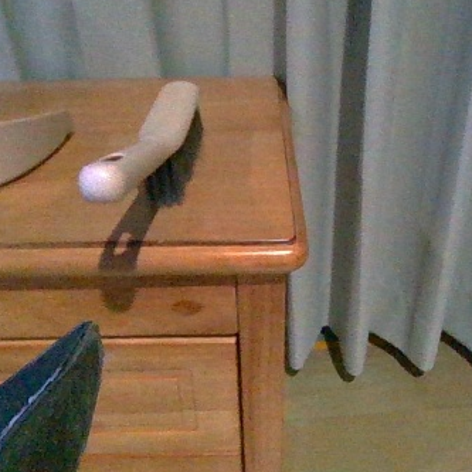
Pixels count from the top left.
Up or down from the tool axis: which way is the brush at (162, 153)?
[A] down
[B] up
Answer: A
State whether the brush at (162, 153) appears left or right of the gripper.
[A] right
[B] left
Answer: B
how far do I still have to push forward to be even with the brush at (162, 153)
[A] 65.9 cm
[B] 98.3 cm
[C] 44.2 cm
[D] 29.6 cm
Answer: D
